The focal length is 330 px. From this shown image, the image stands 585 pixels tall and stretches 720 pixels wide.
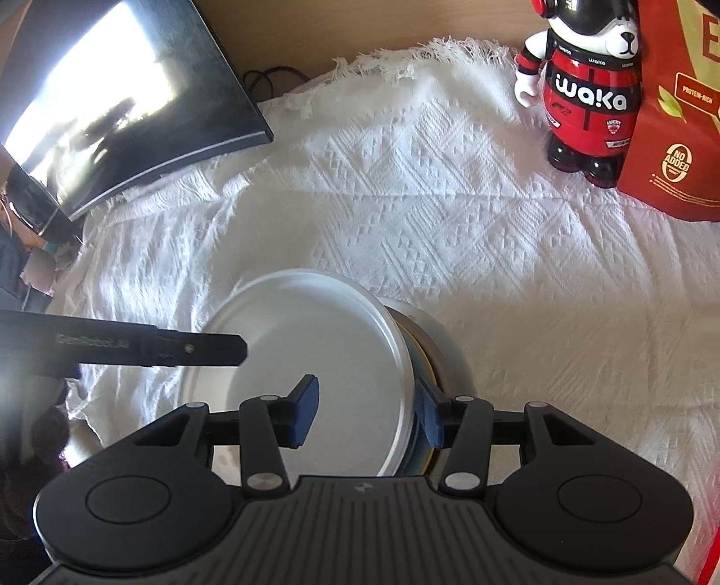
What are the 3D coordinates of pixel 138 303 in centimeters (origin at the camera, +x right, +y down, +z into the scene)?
(-33.2, 0.0, 41.3)

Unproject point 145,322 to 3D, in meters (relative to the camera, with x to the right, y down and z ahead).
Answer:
(-0.306, 0.026, 0.398)

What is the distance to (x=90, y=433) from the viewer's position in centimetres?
35.1

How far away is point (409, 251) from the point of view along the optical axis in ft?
1.044

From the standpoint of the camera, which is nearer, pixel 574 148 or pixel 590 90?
pixel 590 90

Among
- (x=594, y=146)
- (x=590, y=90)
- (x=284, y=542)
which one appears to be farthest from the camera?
(x=594, y=146)

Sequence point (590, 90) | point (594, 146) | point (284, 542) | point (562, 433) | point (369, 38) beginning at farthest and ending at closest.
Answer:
point (369, 38) → point (594, 146) → point (590, 90) → point (562, 433) → point (284, 542)

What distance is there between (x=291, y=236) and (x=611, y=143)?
34.5cm

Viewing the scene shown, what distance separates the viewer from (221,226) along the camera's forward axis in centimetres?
35.4

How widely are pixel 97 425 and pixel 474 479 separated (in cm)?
50.8

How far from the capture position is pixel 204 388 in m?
0.174

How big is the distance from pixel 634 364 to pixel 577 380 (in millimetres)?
57

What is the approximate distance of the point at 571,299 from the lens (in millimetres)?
247

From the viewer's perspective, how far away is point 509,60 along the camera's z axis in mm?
265

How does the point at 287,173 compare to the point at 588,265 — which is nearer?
the point at 588,265

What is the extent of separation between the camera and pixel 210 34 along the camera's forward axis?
0.717ft

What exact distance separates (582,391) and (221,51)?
17.39 inches

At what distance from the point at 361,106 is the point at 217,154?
0.630 feet

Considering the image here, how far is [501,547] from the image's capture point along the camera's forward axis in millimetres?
39

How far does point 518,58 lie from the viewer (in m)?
0.223

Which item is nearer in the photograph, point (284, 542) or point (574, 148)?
point (284, 542)

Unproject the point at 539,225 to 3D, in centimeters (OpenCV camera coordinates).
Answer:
(16.4, -7.4, 27.9)

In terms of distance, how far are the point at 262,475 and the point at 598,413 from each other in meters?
0.254
